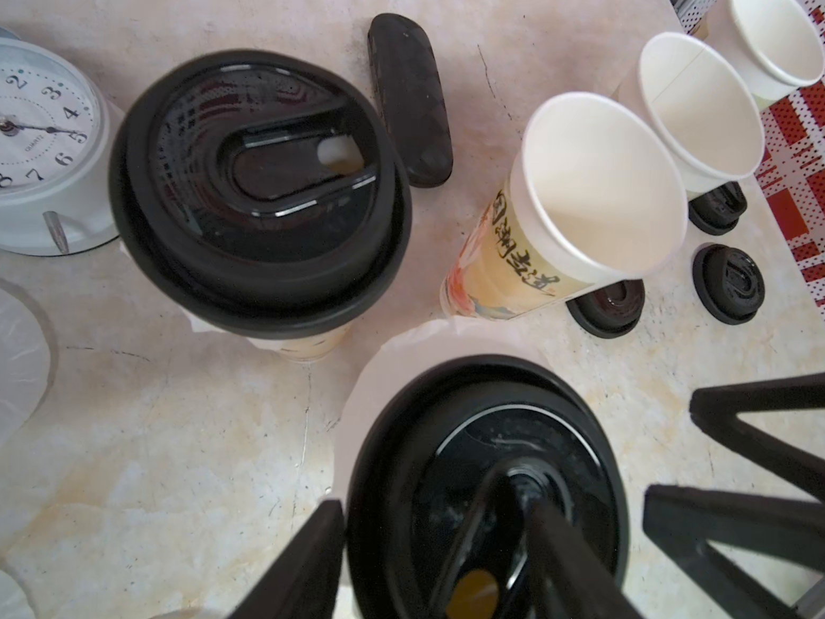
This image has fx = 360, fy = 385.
If the arm swaps the places of the cup and the white alarm clock, which way does the white alarm clock travel in the image, left or right? Return JSON.
Answer: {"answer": "right"}
Measuring distance in pixels from the image's bottom edge, which of the white alarm clock or the black lid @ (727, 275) is farther? Return JSON.
Answer: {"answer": "the white alarm clock"}
If the white alarm clock is tapped gently on its left side as the camera sees it, so it shifts a bit, are the cup and the white alarm clock further apart or closer together afterwards? Return JSON.
Answer: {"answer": "closer together"}
For a loop over y counting up from 0 in top-left-origin pixel coordinates, which is reached first, the black lid or the cup? Return JSON.
Answer: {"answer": "the cup"}
Suppose a person claims the black lid is farther from the lens than the cup. Is that person right or wrong? Return JSON.
Answer: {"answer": "right"}
Compared with the right side of the image, does the left side show less or more of the black lid? Return JSON.
Answer: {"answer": "less"}
